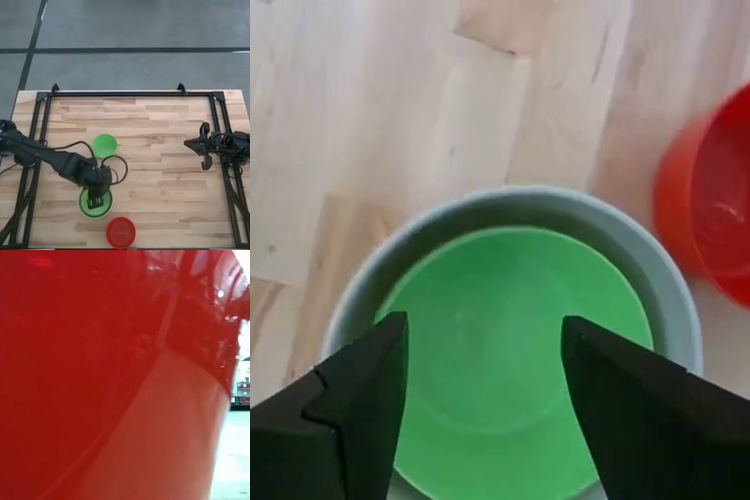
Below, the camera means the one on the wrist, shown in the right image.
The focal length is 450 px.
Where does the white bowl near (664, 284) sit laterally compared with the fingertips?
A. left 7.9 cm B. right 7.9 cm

B

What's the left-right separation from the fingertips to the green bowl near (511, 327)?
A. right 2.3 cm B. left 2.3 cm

A

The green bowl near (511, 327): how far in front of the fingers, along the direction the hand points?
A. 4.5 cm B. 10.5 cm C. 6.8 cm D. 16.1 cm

B

